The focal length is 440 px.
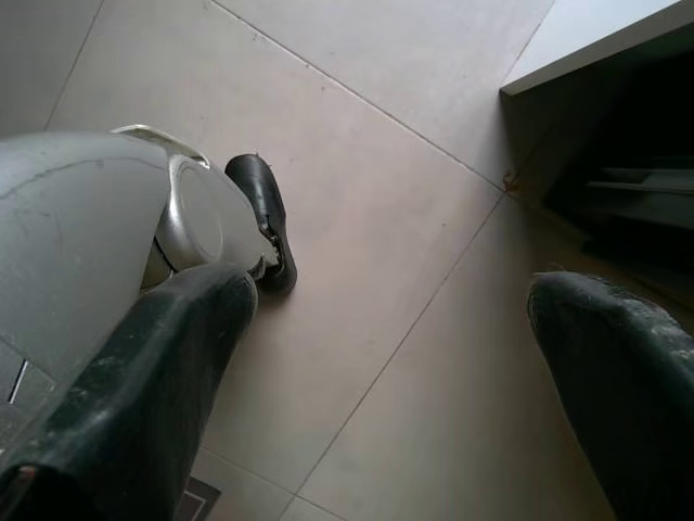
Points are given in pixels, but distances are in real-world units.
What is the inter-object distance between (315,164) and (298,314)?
0.22 m

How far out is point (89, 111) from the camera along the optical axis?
22.97 inches

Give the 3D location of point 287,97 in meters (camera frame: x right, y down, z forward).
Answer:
(-0.079, -0.213, 0.582)

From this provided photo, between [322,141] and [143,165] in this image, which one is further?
[322,141]

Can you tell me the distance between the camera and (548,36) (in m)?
0.51

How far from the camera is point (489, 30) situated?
1.853 ft

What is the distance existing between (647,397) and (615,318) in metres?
0.01

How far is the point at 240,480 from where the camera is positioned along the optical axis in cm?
70.9

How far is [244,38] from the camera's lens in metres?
0.56

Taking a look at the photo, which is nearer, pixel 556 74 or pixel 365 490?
pixel 556 74

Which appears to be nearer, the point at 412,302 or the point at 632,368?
the point at 632,368

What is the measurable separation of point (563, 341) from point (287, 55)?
0.57 metres

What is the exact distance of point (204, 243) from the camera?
23.9 centimetres

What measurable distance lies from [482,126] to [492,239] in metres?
0.16

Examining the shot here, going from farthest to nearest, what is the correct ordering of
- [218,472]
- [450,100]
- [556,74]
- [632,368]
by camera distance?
[218,472] > [450,100] > [556,74] > [632,368]

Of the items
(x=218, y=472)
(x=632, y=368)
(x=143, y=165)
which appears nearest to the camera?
(x=632, y=368)

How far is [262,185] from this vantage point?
57.0 cm

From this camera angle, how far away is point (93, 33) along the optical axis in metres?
0.56

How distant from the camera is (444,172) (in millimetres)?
605

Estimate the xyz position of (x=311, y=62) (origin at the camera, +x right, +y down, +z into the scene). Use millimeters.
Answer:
(-46, -255, 573)

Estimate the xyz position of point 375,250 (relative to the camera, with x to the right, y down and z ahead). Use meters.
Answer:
(0.041, -0.009, 0.628)

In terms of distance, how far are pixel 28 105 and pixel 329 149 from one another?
1.328 feet

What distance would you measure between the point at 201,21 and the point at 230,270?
0.58 metres
